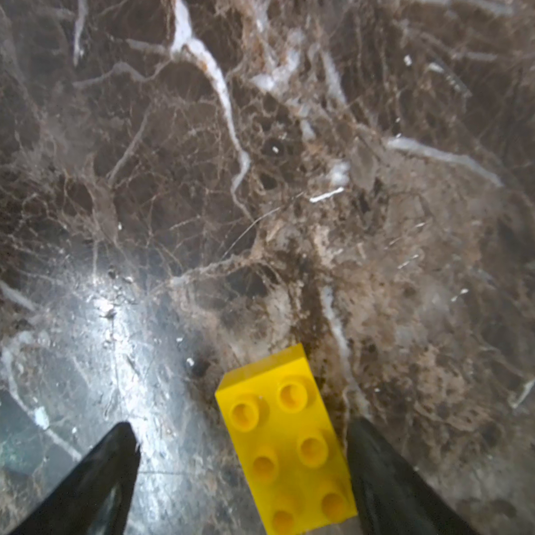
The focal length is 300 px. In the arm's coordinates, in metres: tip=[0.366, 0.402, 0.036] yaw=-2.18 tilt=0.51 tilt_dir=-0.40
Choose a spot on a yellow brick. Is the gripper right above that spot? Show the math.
Yellow brick: pixel (286, 445)
Spot straight below the gripper: (242, 437)
Offset right in the image ≈ 0.014 m
Offset up in the image ≈ 0.000 m
Image right, in the arm's axes = (cos(yaw), sin(yaw)) = (cos(-2.18), sin(-2.18)) = (-0.572, -0.820)
Image up, in the arm's axes = (-sin(yaw), cos(yaw)) = (0.820, -0.572)
Move = offset right · image right + offset up · image up = 0.014 · (-0.572, -0.820) + 0.000 · (0.820, -0.572) = (-0.008, -0.011) m
New position = tip + move = (0.366, 0.402) + (-0.008, -0.011) = (0.358, 0.391) m
Length of the move = √((-0.008)² + (-0.011)²) = 0.014 m
Lined up (within 0.02 m)? 0.014 < 0.02, so yes
